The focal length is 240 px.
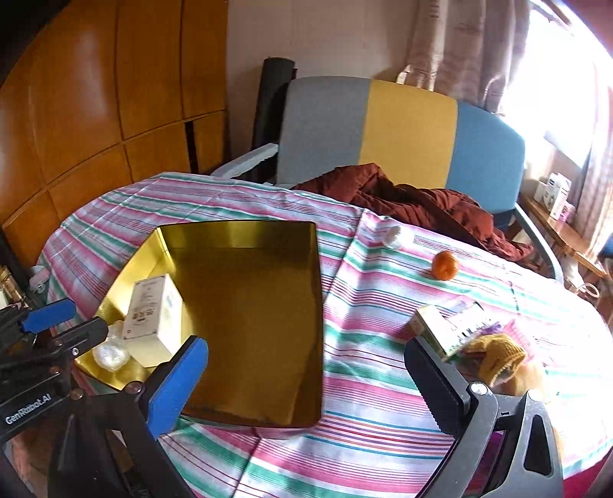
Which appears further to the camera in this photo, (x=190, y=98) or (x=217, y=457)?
(x=190, y=98)

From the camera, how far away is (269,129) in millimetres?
1026

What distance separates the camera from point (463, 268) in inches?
14.58

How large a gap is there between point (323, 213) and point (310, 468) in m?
0.430

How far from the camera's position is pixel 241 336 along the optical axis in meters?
0.260

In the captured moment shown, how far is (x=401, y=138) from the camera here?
79.1cm

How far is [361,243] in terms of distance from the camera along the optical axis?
40.9 cm

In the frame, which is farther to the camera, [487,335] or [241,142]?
[241,142]

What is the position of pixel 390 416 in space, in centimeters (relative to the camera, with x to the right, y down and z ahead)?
(8.5, 14.8, 19.0)

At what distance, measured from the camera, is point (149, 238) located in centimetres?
32.4

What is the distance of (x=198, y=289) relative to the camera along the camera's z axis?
1.014ft

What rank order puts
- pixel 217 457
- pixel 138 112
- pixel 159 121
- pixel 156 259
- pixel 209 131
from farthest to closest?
pixel 209 131
pixel 159 121
pixel 138 112
pixel 156 259
pixel 217 457

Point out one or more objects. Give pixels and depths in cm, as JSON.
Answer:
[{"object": "glove", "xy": [494, 356], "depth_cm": 19.2}, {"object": "wad", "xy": [111, 354], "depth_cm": 18.3}]

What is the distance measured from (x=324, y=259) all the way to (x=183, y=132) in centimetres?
112.8

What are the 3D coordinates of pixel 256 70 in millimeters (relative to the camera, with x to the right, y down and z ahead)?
(-288, -1156, 991)

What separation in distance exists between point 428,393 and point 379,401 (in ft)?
0.496

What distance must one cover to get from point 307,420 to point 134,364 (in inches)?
8.23

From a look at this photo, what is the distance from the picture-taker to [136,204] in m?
0.530
